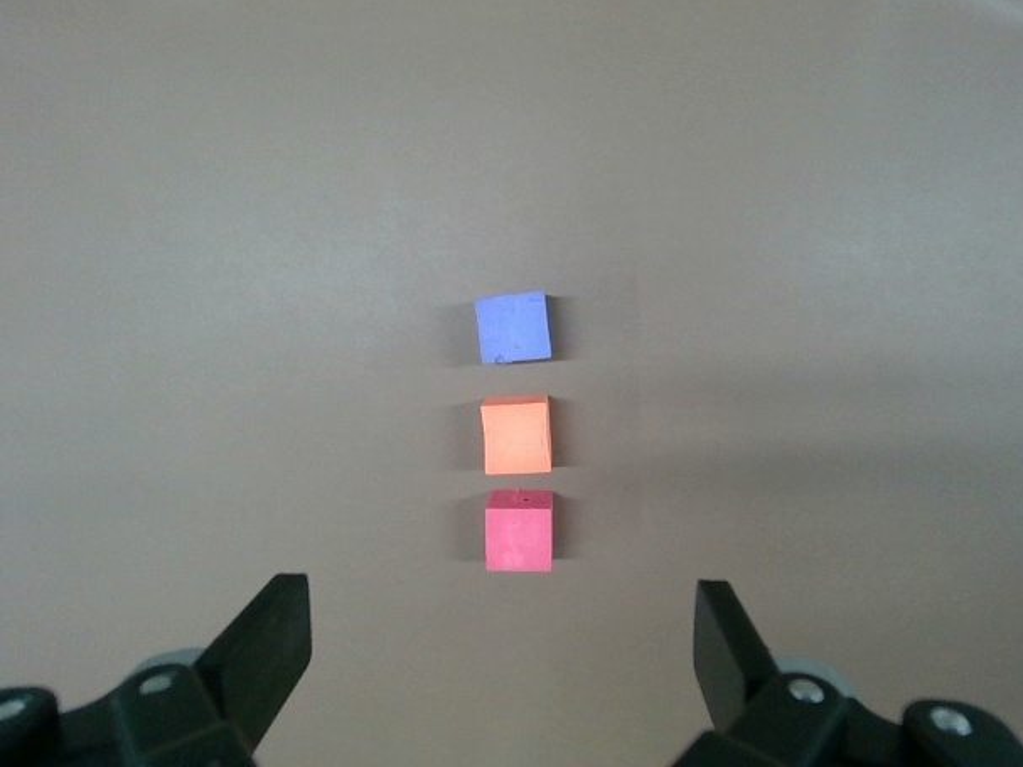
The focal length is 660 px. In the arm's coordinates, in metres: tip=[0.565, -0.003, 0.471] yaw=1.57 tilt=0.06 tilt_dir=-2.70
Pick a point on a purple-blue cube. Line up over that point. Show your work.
Purple-blue cube: pixel (514, 332)
Spot straight below the gripper: (545, 420)
Error right in the image ≈ -0.025 m
Error up in the image ≈ 0.079 m
Image right, in the arm's axes = (cos(yaw), sin(yaw)) = (cos(1.57), sin(1.57)) = (0.001, 1.000)
Image up, in the arm's axes = (-sin(yaw), cos(yaw)) = (-1.000, 0.001)
Move = error right × image right + error up × image up = -0.025 × (0.001, 1.000) + 0.079 × (-1.000, 0.001) = (-0.079, -0.025) m
Goal = tip + move = (0.565, -0.003) + (-0.079, -0.025) = (0.486, -0.028) m
Distance to move = √((-0.079)² + (-0.025)²) = 0.083 m
Lined up to begin with (within 0.02 m)? 0.083 ≥ 0.02, so no
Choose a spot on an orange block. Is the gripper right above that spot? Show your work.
Orange block: pixel (514, 420)
Spot straight below the gripper: (545, 420)
Error right in the image ≈ -0.028 m
Error up in the image ≈ 0.001 m
Image right, in the arm's axes = (cos(yaw), sin(yaw)) = (cos(1.57), sin(1.57)) = (0.001, 1.000)
Image up, in the arm's axes = (-sin(yaw), cos(yaw)) = (-1.000, 0.001)
Move = error right × image right + error up × image up = -0.028 × (0.001, 1.000) + 0.001 × (-1.000, 0.001) = (-0.001, -0.028) m
Goal = tip + move = (0.565, -0.003) + (-0.001, -0.028) = (0.564, -0.031) m
Distance to move = √((-0.001)² + (-0.028)²) = 0.028 m
Lined up (within 0.02 m)? 0.028 ≥ 0.02, so no
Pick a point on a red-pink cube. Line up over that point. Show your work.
Red-pink cube: pixel (518, 514)
Spot straight below the gripper: (545, 420)
Error right in the image ≈ -0.027 m
Error up in the image ≈ -0.085 m
Image right, in the arm's axes = (cos(yaw), sin(yaw)) = (cos(1.57), sin(1.57)) = (0.001, 1.000)
Image up, in the arm's axes = (-sin(yaw), cos(yaw)) = (-1.000, 0.001)
Move = error right × image right + error up × image up = -0.027 × (0.001, 1.000) + (-0.085) × (-1.000, 0.001) = (0.085, -0.027) m
Goal = tip + move = (0.565, -0.003) + (0.085, -0.027) = (0.650, -0.030) m
Distance to move = √(0.085² + (-0.027)²) = 0.089 m
Lined up to begin with (within 0.02 m)? 0.089 ≥ 0.02, so no
